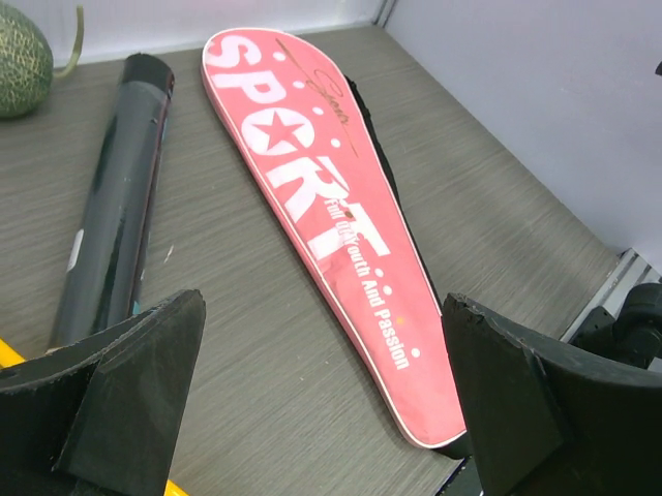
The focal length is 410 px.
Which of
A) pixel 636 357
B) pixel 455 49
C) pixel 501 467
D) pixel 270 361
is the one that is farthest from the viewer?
pixel 455 49

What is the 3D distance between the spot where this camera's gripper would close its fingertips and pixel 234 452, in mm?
293

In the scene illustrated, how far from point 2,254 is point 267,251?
10.49 inches

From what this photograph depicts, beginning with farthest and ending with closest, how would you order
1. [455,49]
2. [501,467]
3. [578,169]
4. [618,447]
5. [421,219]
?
[455,49] > [578,169] > [421,219] > [501,467] > [618,447]

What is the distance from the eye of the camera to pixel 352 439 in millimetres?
413

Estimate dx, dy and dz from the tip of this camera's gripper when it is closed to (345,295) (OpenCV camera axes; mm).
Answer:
(19, 33, 315)

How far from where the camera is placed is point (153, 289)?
42.7 cm

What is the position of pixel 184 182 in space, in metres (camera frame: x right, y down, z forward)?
(-0.186, -0.086, 0.512)

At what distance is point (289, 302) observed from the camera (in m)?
0.47

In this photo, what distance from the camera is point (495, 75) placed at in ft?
2.63

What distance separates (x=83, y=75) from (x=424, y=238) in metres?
0.53

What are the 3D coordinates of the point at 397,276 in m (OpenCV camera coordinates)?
(0.080, 0.032, 0.495)

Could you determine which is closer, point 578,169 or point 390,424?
point 390,424

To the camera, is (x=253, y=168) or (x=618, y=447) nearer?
(x=618, y=447)

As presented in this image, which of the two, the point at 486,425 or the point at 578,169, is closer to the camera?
the point at 486,425

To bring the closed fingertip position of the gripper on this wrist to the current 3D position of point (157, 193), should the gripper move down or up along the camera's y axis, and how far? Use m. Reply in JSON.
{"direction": "up", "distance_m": 0.087}

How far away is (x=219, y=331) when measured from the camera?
428mm

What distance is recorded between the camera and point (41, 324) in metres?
0.38

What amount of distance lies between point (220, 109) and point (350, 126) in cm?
19.3

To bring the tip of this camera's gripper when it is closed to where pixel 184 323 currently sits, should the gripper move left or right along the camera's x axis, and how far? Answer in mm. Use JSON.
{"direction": "left", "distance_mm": 43}

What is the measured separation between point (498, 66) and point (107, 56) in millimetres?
691

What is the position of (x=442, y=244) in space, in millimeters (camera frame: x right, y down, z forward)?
(164, -9, 605)

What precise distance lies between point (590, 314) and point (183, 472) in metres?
0.61

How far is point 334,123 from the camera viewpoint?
61.3cm

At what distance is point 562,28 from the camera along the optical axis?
2.264 ft

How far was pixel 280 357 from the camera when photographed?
17.13 inches

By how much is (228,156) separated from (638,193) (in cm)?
70.8
